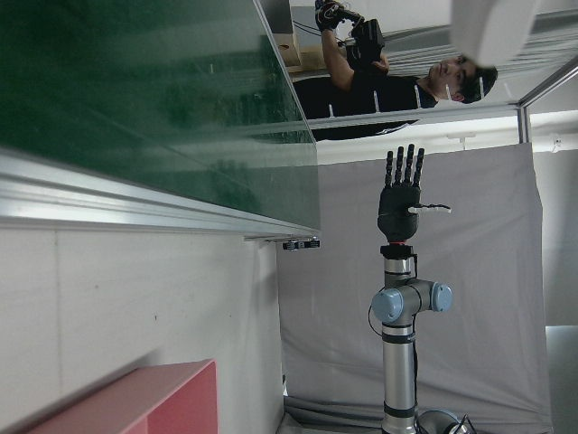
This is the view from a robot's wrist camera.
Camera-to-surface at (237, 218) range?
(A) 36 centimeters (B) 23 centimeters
A
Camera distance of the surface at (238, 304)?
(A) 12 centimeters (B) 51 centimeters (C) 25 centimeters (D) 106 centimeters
D
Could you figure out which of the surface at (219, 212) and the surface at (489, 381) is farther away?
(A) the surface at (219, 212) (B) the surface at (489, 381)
B
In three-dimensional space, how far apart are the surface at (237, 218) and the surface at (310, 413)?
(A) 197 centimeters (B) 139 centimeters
B
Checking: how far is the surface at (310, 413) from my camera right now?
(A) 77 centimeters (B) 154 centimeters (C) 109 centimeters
B
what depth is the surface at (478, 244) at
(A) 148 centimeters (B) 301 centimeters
A
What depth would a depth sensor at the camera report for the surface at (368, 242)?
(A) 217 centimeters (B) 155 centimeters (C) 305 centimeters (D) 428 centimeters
B
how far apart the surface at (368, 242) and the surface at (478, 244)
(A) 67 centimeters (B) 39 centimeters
B
